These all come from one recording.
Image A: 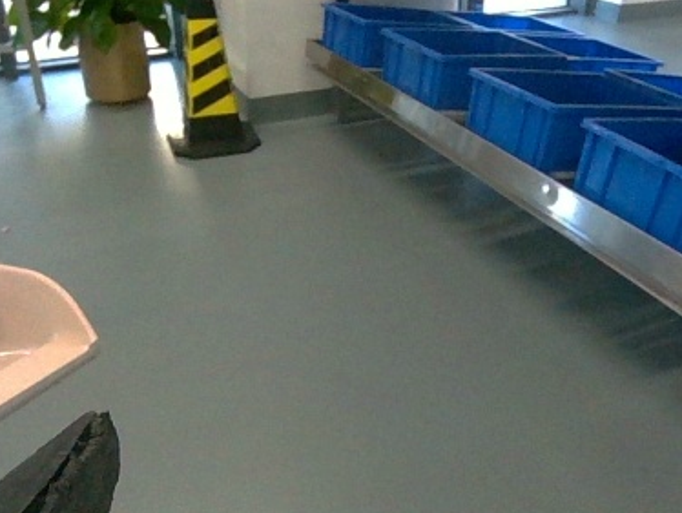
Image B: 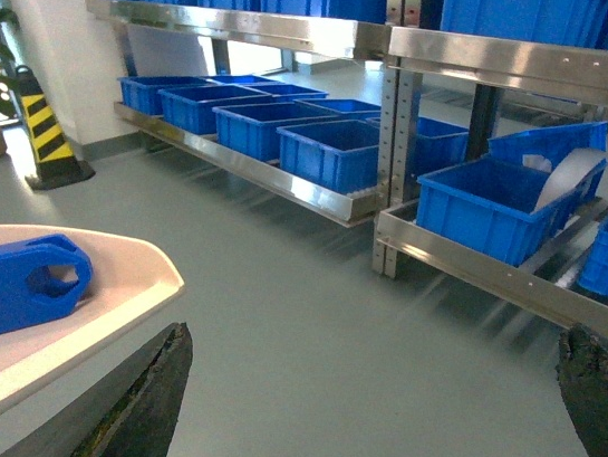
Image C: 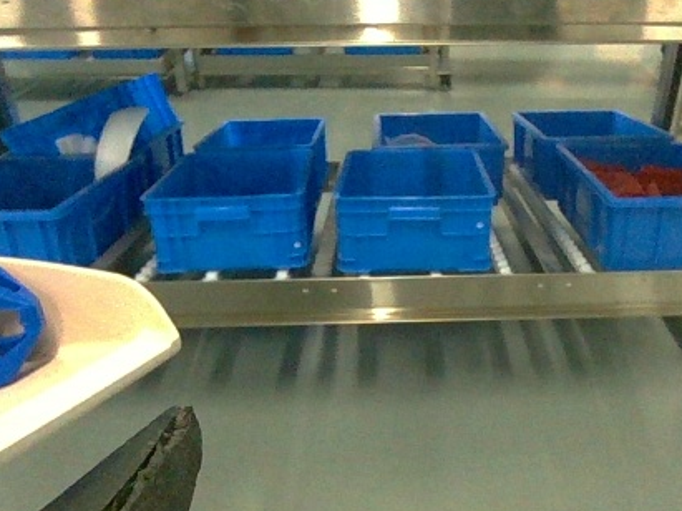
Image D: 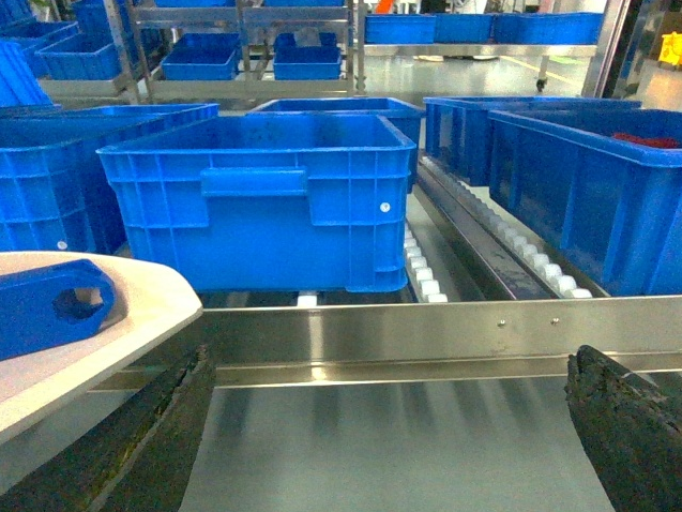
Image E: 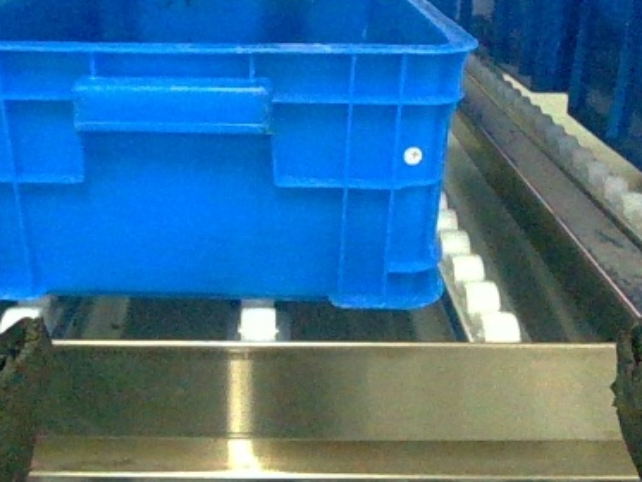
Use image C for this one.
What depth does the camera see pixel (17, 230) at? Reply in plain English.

Pixel (17, 230) lies at roughly 1.3 metres from the camera.

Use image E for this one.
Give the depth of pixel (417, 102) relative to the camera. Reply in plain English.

The distance between the lens and pixel (417, 102) is 0.4 metres.

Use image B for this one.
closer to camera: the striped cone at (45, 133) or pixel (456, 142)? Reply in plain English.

Of the striped cone at (45, 133) and pixel (456, 142), the lower depth value goes to pixel (456, 142).

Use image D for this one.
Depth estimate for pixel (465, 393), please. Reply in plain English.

The estimated depth of pixel (465, 393) from the camera is 0.8 metres.

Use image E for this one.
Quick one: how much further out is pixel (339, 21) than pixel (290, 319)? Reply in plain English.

Seen from the camera, pixel (339, 21) lies further off than pixel (290, 319) by about 0.3 metres.

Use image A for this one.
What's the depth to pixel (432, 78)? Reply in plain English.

From the lens, pixel (432, 78) is about 2.0 metres away.

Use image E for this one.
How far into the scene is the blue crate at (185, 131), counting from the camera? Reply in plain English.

The blue crate at (185, 131) is at a depth of 0.4 metres.

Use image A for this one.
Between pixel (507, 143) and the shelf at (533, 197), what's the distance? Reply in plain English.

The distance separating pixel (507, 143) and the shelf at (533, 197) is roughly 0.2 metres.

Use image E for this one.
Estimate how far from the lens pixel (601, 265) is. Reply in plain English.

Relative to the camera, pixel (601, 265) sits at a depth of 0.5 metres.

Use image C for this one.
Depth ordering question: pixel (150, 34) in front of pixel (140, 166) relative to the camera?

yes

